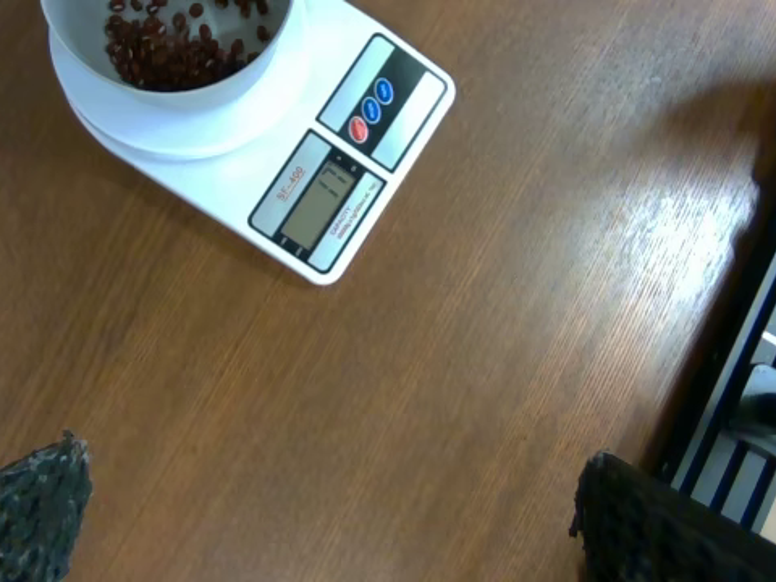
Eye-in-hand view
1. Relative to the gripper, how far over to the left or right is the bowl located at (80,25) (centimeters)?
Left: 13.2 cm.
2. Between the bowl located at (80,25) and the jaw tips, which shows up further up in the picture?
The bowl located at (80,25).
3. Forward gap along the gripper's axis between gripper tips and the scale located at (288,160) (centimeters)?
23.6 cm.
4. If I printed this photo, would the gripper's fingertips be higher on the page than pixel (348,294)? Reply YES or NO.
NO.
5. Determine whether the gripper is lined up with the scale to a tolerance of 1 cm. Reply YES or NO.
NO.
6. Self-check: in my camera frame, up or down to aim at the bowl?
Up.
